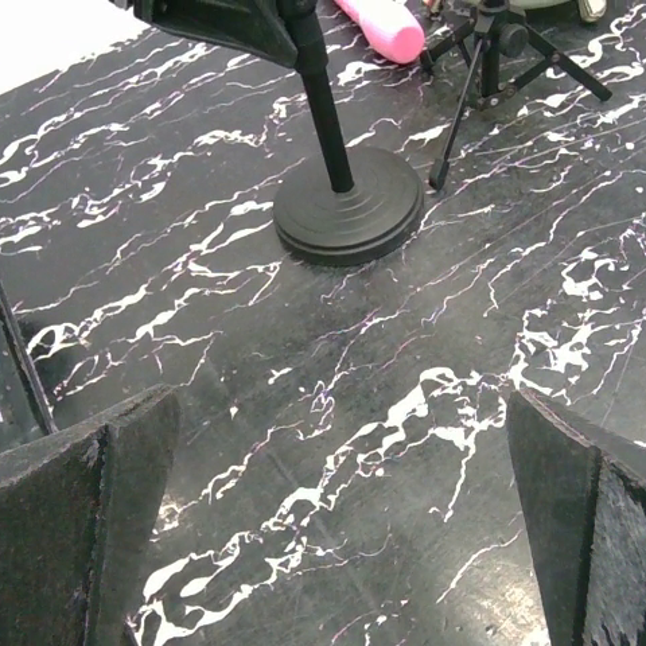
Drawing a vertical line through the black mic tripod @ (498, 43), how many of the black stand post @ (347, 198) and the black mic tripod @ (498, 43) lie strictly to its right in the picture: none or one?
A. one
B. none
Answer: B.
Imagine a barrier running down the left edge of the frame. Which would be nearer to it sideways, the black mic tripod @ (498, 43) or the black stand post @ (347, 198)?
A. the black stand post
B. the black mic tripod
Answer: A.
